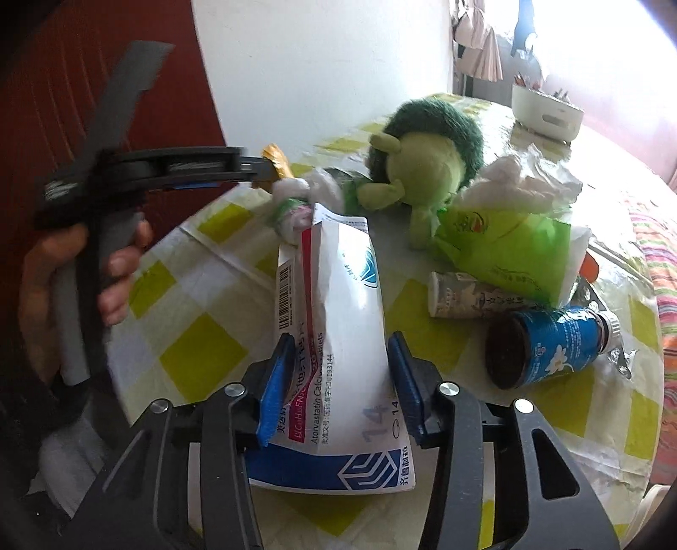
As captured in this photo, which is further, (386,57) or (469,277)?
(386,57)

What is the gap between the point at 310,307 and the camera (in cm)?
11.1

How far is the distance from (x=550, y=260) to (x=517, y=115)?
66.0 cm

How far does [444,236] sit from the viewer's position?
0.175 metres

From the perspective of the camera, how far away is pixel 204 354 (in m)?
0.154

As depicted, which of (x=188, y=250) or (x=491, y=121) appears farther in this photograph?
(x=491, y=121)

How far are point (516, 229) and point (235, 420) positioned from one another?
142 millimetres

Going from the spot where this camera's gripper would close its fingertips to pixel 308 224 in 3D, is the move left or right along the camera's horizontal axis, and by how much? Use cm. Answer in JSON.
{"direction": "left", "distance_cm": 2.1}

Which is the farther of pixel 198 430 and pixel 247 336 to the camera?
pixel 247 336

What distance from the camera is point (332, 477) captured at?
0.079 meters

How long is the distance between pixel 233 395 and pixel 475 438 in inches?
2.81

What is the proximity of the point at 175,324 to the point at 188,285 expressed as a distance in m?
0.040

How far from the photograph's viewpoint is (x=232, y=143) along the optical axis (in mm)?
455

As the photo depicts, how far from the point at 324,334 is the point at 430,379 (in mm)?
44

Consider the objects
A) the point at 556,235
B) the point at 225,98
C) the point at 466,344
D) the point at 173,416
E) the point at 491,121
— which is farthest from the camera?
the point at 491,121

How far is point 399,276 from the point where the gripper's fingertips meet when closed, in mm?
79

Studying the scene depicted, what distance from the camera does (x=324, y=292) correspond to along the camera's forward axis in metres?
0.108

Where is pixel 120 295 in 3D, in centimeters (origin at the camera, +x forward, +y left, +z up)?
(11.9, 13.8, -1.2)

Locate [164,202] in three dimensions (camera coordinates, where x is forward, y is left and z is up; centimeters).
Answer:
(27.7, 23.4, 9.9)

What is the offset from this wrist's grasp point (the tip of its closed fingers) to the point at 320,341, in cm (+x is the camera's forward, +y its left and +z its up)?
(-2.9, 0.9, 1.1)

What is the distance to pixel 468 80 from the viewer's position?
1326mm

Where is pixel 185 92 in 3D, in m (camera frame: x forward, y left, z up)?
(0.215, 0.191, 0.226)

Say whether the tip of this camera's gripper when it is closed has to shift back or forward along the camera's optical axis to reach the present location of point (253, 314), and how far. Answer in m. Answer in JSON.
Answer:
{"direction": "forward", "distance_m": 0.045}

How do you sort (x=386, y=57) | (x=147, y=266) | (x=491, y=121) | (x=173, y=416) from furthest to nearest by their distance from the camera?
(x=386, y=57), (x=491, y=121), (x=147, y=266), (x=173, y=416)

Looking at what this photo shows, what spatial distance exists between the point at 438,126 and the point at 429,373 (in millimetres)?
178

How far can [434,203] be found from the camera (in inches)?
7.22

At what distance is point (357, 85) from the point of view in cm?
63.3
